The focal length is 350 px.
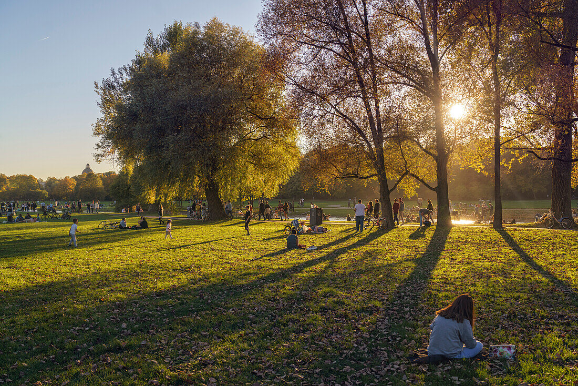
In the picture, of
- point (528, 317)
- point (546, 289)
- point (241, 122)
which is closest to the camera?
point (528, 317)

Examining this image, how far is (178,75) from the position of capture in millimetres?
28984

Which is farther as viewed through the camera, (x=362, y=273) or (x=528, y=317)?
(x=362, y=273)

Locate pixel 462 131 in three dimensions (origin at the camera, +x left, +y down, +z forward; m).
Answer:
(-10.81, -3.82, 21.97)

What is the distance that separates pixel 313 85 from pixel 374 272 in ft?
49.4

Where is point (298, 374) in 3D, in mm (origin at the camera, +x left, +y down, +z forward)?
(-147, 2895, 5629)

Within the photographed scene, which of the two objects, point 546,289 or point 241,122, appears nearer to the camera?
point 546,289

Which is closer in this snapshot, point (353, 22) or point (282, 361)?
point (282, 361)

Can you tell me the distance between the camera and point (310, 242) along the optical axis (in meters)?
19.4

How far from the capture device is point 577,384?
5.05 m

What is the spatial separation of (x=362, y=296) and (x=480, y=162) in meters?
20.5

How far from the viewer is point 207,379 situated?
549cm

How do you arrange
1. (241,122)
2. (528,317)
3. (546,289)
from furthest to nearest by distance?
1. (241,122)
2. (546,289)
3. (528,317)

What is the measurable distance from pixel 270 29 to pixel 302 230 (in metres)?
13.8

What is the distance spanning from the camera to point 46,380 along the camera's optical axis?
543 centimetres

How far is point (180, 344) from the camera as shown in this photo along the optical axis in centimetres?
672

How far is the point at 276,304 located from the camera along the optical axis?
887cm

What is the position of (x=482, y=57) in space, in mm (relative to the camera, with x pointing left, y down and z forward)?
(-12277, -8602, 22375)

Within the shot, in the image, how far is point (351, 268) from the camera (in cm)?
1255

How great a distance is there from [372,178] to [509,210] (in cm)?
2743

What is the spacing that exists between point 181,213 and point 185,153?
1294 inches

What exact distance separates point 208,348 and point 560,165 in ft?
80.8

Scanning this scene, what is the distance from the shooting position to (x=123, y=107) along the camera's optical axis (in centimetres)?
3027
